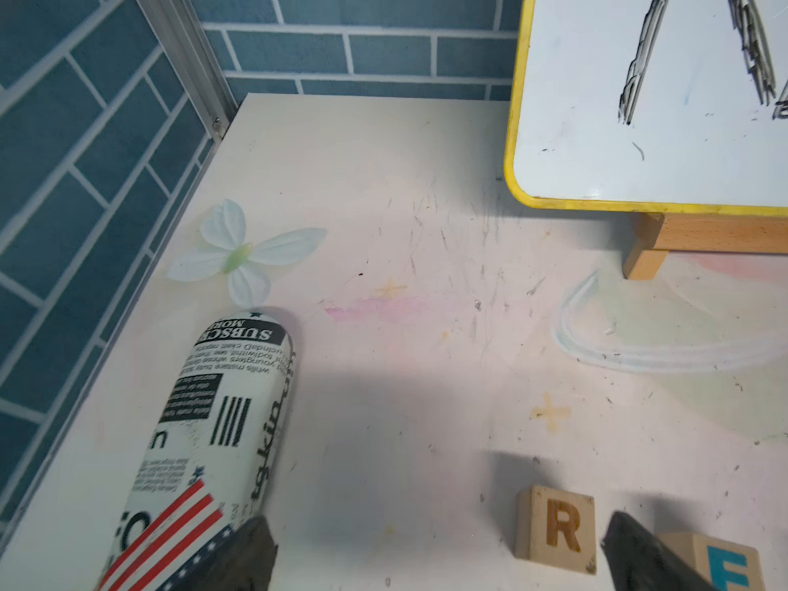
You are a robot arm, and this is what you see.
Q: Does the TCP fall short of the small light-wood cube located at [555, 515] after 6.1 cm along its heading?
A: no
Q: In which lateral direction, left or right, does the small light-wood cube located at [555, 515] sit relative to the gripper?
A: right
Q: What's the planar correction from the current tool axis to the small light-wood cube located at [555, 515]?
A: 5.3 cm to the right, 5.4 cm down
